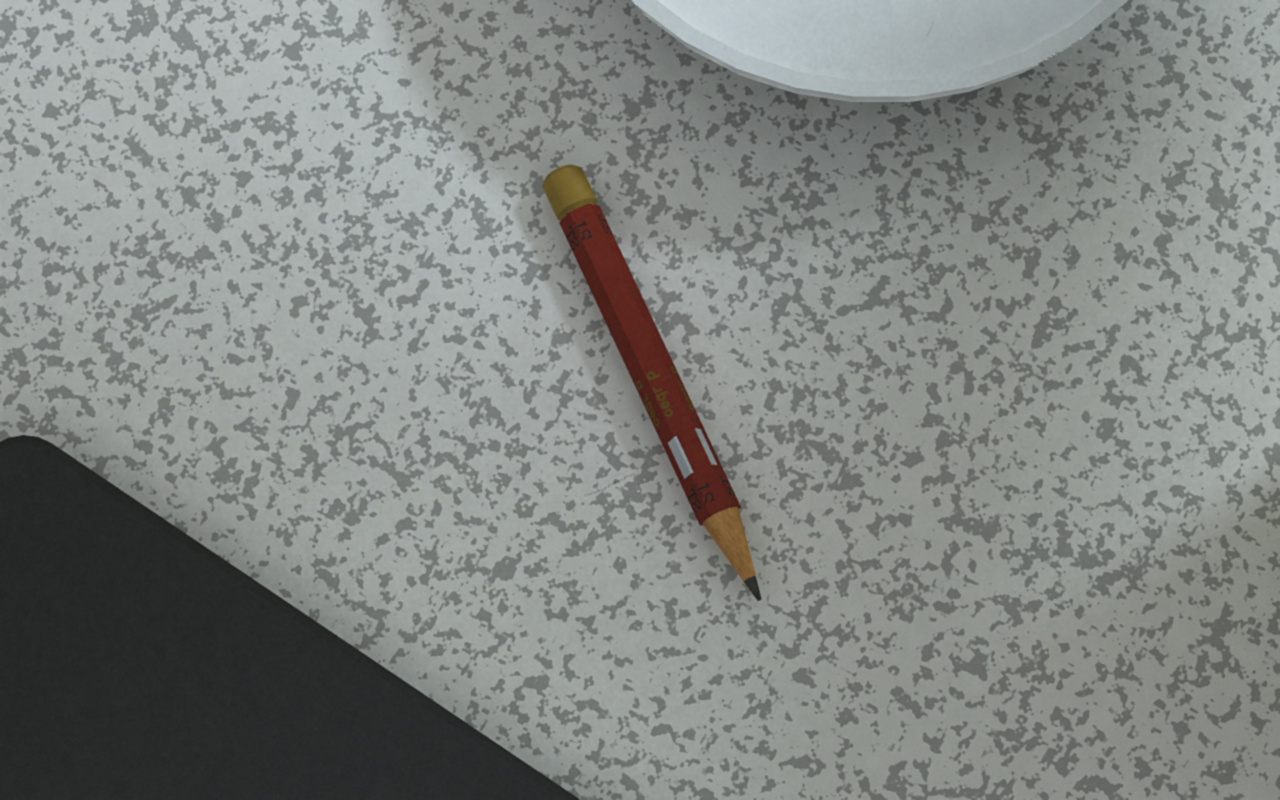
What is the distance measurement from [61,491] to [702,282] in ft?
0.386

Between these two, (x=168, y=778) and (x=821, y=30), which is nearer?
(x=168, y=778)

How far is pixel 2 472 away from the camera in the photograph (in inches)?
20.09

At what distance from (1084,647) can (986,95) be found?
0.103 meters

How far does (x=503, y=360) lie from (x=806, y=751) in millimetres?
87

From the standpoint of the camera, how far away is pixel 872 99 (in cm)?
51.3

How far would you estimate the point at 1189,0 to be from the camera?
0.548 m

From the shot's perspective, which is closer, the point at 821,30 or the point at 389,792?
the point at 389,792

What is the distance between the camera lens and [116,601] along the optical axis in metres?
0.504

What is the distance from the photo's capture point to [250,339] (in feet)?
1.738

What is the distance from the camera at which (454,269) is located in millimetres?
534

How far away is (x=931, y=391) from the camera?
20.73 inches

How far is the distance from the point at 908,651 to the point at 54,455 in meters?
0.150

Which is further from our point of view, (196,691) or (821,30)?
(821,30)

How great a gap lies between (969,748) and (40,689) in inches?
6.16

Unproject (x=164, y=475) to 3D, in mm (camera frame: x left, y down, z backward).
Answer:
(83, 13, -523)

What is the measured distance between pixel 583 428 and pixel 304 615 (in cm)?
6.0

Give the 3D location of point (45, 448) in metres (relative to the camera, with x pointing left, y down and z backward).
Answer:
(0.102, 0.008, -0.512)

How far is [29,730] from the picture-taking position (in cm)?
49.7

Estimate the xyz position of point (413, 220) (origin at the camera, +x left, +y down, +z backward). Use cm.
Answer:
(4.1, -3.2, -53.6)

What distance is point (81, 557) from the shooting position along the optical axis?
50.6 centimetres
